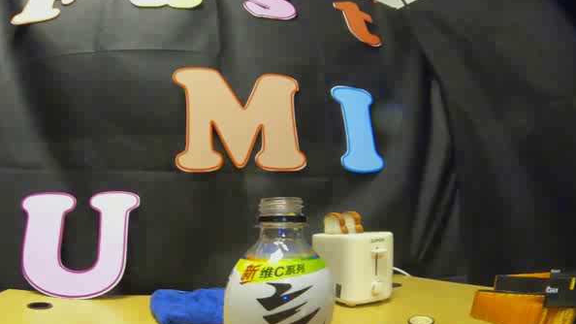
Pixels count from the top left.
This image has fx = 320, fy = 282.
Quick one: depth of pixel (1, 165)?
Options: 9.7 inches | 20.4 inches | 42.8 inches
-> 20.4 inches
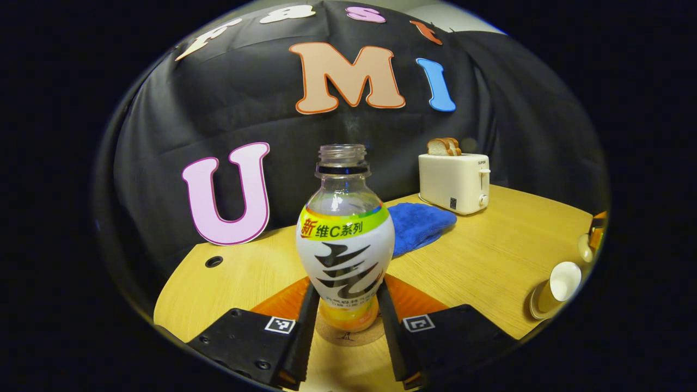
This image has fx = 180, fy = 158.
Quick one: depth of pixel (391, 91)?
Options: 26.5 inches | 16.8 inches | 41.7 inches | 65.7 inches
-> 16.8 inches
